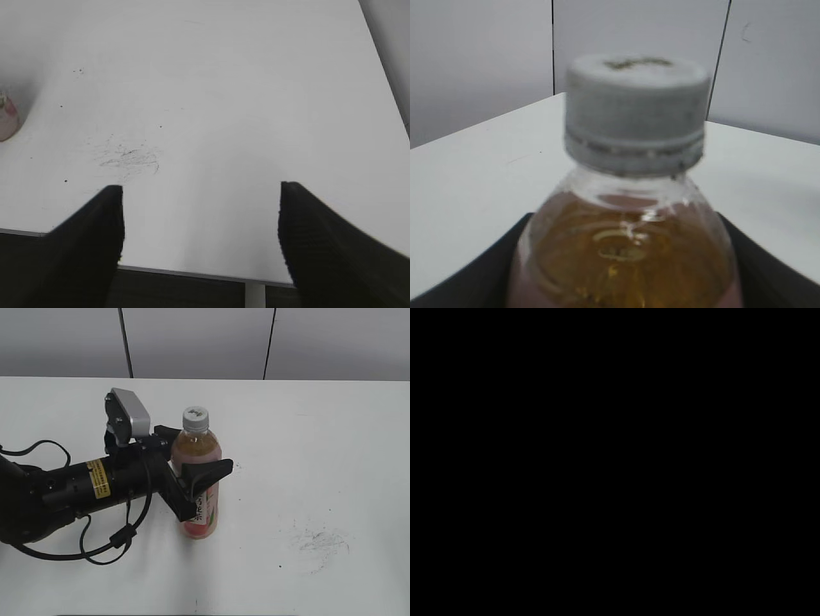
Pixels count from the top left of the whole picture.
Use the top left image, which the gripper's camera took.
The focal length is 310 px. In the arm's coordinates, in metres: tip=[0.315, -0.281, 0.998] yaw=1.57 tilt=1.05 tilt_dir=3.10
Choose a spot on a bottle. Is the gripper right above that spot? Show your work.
Bottle: pixel (6, 119)
Going straight down, the gripper lands at: (183, 307)
Offset right in the image ≈ -0.228 m
Offset up in the image ≈ 0.213 m
Image right, in the arm's axes = (cos(yaw), sin(yaw)) = (cos(1.57), sin(1.57)) = (0.001, 1.000)
Image up, in the arm's axes = (-sin(yaw), cos(yaw)) = (-1.000, 0.001)
Move = offset right × image right + offset up × image up = -0.228 × (0.001, 1.000) + 0.213 × (-1.000, 0.001) = (-0.213, -0.228) m
New position = tip + move = (0.315, -0.281) + (-0.213, -0.228) = (0.102, -0.509) m
Length of the move = √((-0.213)² + (-0.228)²) = 0.312 m
Lined up (within 0.02 m)? 0.312 ≥ 0.02, so no
